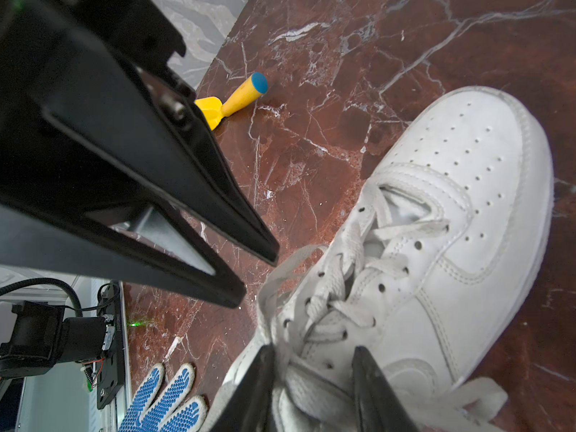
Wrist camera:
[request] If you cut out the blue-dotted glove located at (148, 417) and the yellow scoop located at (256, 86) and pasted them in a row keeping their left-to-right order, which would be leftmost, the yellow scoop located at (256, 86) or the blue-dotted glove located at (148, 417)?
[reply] the blue-dotted glove
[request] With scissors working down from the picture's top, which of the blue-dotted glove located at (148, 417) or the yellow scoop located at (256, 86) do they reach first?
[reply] the yellow scoop
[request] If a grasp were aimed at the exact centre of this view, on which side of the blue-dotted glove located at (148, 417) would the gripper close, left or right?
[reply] right
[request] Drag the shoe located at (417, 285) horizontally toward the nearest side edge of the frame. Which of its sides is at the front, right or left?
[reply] right
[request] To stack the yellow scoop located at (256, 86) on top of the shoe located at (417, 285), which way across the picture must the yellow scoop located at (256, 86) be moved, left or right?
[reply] right
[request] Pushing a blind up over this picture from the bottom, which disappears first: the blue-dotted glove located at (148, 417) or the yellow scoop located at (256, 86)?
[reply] the blue-dotted glove
